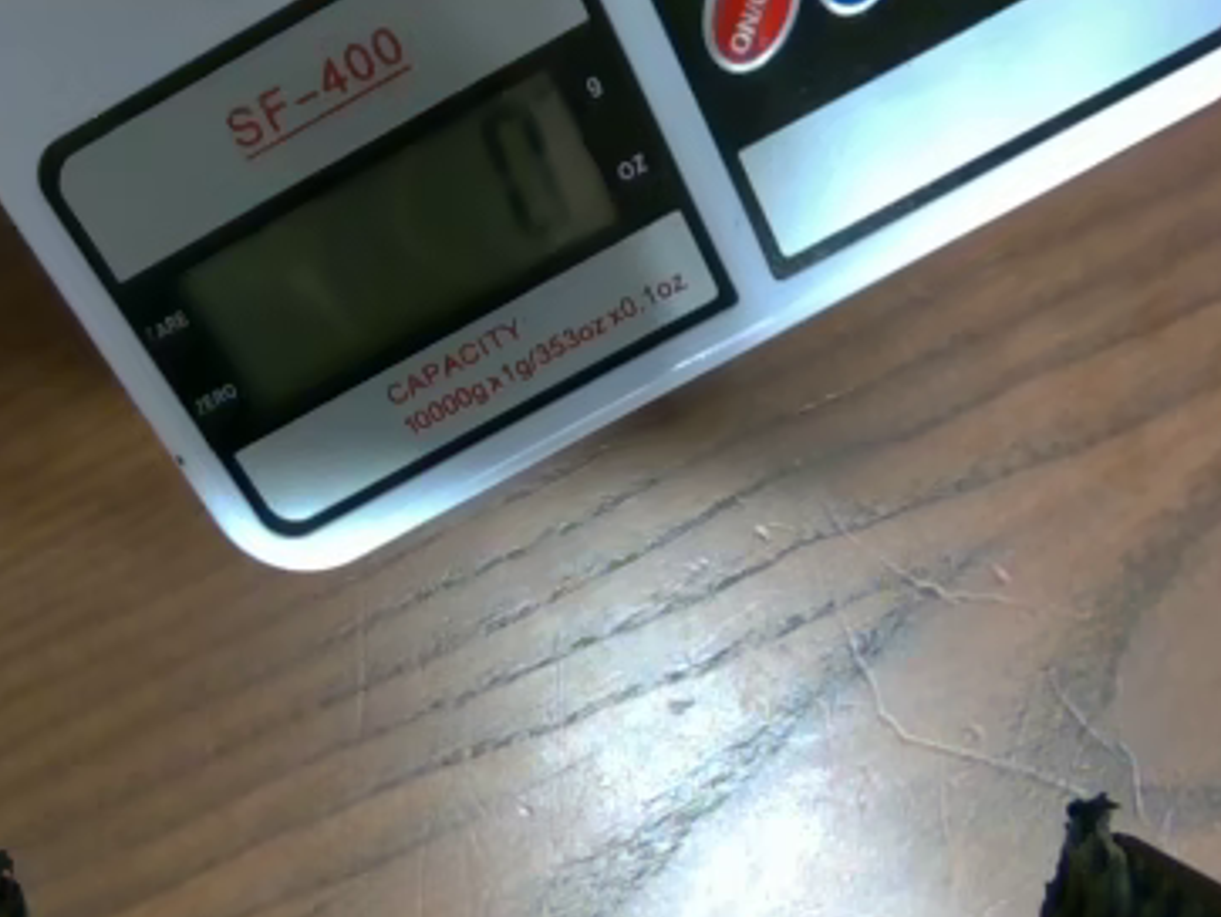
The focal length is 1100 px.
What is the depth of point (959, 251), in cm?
15.6
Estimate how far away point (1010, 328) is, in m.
0.159
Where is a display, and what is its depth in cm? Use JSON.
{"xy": [443, 220], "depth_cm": 13.4}
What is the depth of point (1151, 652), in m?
0.172
